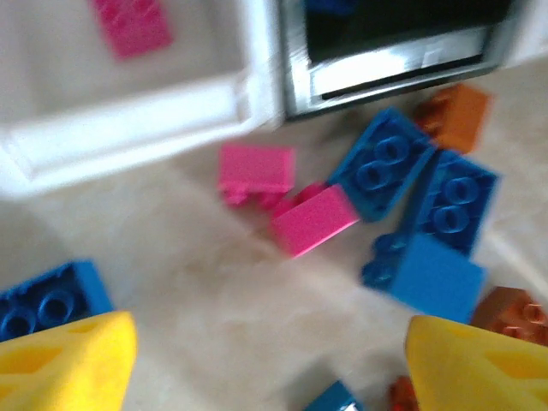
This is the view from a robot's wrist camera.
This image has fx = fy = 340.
depth at the surface at (143, 165): 0.173 m
depth excess of the surface at (286, 288) over the surface at (447, 305): 0.025 m
the surface at (175, 264) depth estimate: 0.169 m
distance camera to the surface at (369, 143): 0.168 m
camera range to the surface at (280, 310): 0.172 m
